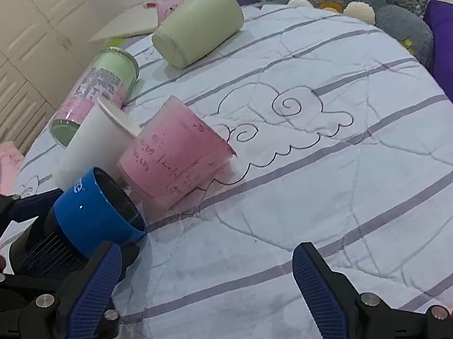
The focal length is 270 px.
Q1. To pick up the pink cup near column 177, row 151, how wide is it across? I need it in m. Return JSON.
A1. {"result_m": 0.067}

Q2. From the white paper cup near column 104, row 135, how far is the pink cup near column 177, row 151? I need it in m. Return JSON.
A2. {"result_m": 0.077}

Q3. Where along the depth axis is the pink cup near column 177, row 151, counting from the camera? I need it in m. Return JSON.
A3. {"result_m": 0.175}

